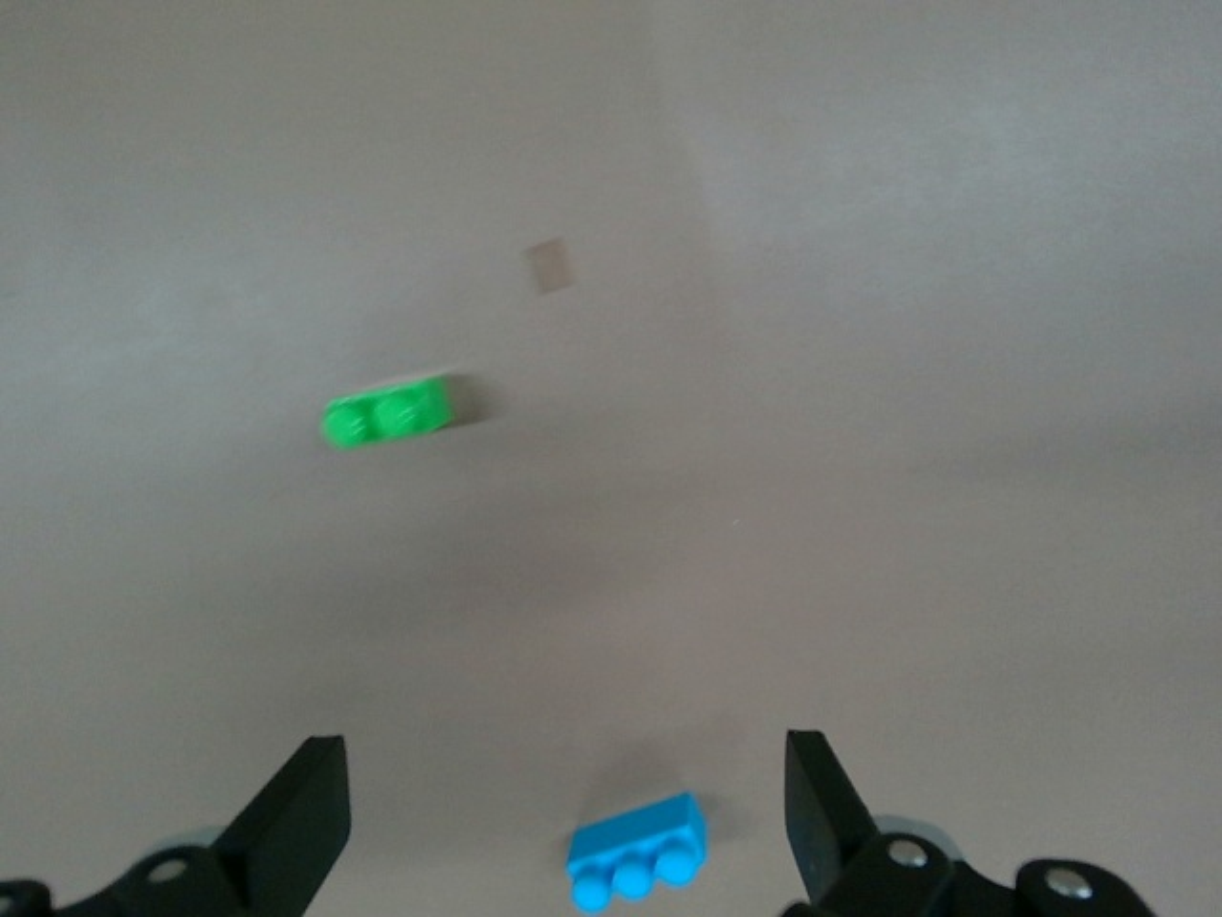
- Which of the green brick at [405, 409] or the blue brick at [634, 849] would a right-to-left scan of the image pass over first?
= the blue brick
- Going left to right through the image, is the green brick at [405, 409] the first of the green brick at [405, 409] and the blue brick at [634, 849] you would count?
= yes
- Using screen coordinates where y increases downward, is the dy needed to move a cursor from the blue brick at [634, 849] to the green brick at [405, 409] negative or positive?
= negative
